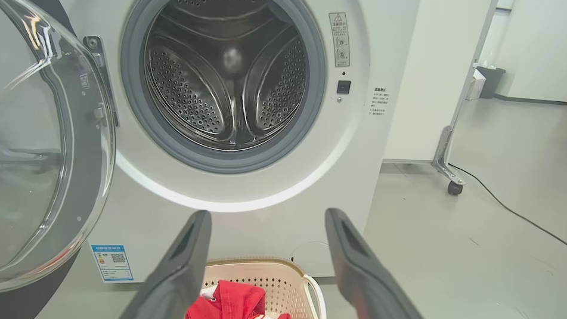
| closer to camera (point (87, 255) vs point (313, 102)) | point (313, 102) |
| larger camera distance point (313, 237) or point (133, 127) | point (313, 237) |
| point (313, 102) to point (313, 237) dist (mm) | 279 |
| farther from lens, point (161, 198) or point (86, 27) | point (161, 198) |
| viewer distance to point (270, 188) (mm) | 533 |
